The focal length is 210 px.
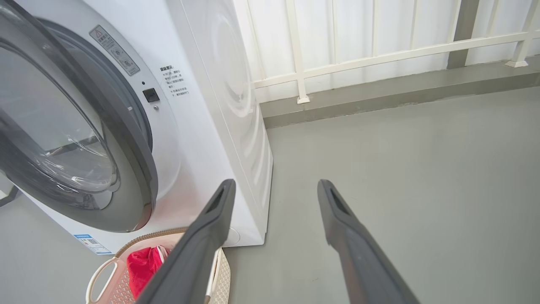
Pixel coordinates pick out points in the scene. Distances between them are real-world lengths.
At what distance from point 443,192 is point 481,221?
117 mm

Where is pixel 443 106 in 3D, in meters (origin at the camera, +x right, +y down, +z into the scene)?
(0.874, -0.232, 1.013)

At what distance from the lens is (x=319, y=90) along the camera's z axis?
133.3 cm

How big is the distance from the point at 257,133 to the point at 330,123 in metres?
0.581

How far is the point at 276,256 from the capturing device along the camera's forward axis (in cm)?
57.2

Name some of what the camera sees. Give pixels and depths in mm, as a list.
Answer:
- white railing [380, 58]: 1111 mm
- door latch socket [151, 94]: 370 mm

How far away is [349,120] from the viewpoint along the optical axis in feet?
3.614

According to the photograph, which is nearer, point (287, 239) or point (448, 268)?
point (448, 268)

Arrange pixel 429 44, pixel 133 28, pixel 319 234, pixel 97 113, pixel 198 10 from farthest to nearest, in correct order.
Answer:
pixel 429 44 → pixel 319 234 → pixel 198 10 → pixel 133 28 → pixel 97 113

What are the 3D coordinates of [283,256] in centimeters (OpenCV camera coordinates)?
(3.9, 28.7, 56.7)

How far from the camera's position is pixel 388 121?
1.011 metres

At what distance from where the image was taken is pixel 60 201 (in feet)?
1.558

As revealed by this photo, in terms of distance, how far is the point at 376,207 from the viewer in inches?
24.80

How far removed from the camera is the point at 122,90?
0.367 m

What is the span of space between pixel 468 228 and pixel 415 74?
1.036 m

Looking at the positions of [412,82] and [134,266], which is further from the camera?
[412,82]

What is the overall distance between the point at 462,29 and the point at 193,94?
4.611ft

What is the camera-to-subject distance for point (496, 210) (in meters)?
0.522
